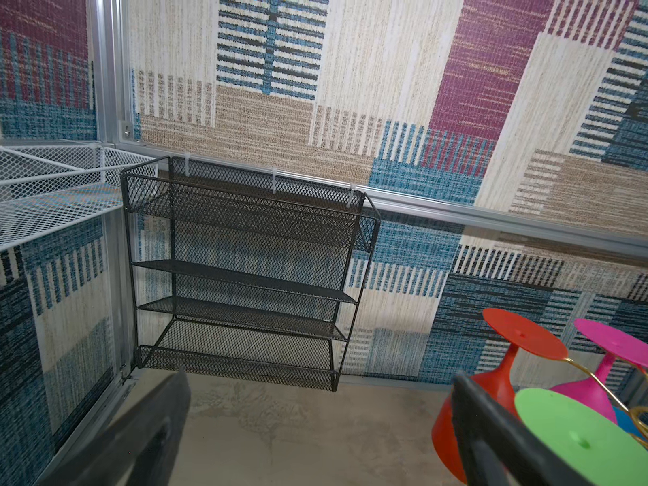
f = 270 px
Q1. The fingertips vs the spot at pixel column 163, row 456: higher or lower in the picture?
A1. higher

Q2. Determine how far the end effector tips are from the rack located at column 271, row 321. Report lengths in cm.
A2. about 44.9 centimetres

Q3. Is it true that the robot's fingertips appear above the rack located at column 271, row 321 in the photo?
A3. no

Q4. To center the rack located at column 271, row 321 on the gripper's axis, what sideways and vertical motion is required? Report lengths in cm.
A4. left: 8.7 centimetres, down: 28.4 centimetres

